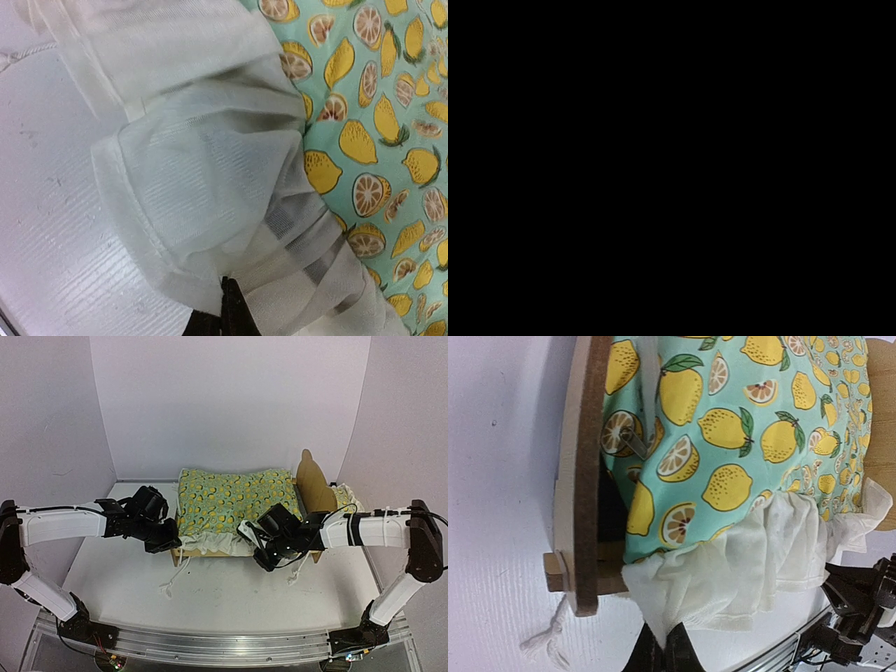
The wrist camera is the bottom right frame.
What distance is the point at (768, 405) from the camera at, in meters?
0.103 m

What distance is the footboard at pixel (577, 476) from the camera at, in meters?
0.081 m

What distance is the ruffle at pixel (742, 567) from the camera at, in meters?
0.126 m

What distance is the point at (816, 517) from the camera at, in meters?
0.166 m

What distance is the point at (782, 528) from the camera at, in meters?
0.156 m

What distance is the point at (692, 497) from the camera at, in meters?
0.102 m

